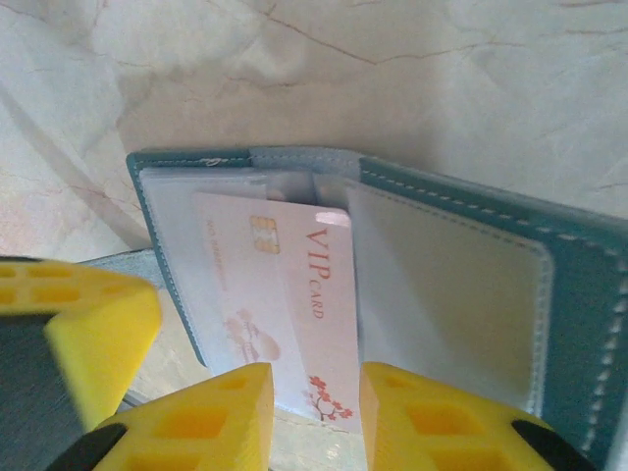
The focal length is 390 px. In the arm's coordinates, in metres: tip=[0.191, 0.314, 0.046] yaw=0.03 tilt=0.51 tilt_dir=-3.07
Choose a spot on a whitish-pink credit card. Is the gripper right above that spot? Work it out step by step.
Whitish-pink credit card: at (282, 255)
Going straight down, the gripper lands at: (356, 322)
Gap right in the picture ≈ -0.024 m
Gap up in the picture ≈ 0.017 m
Picture right, in the arm's axes = (cos(yaw), sin(yaw)) = (cos(0.03), sin(0.03)) = (1.000, 0.030)
Picture up, in the arm's axes = (-sin(yaw), cos(yaw)) = (-0.030, 1.000)
Move = gap right × picture right + gap up × picture up = -0.024 × (1.000, 0.030) + 0.017 × (-0.030, 1.000) = (-0.025, 0.016) m
Target = tip + move = (0.191, 0.314) + (-0.025, 0.016) = (0.166, 0.330) m
Length of the move = √((-0.025)² + 0.016²) = 0.030 m
Lined up (within 0.02 m)? 0.030 ≥ 0.02, so no
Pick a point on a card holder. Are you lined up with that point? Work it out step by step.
Card holder: at (494, 291)
Going straight down, the gripper lands at: (356, 322)
Gap right in the picture ≈ 0.033 m
Gap up in the picture ≈ 0.024 m
Picture right, in the arm's axes = (cos(yaw), sin(yaw)) = (cos(0.03), sin(0.03)) = (1.000, 0.030)
Picture up, in the arm's axes = (-sin(yaw), cos(yaw)) = (-0.030, 1.000)
Move = gap right × picture right + gap up × picture up = 0.033 × (1.000, 0.030) + 0.024 × (-0.030, 1.000) = (0.032, 0.025) m
Target = tip + move = (0.191, 0.314) + (0.032, 0.025) = (0.223, 0.339) m
Length of the move = √(0.032² + 0.025²) = 0.041 m
Lined up (within 0.02 m)? 0.041 ≥ 0.02, so no
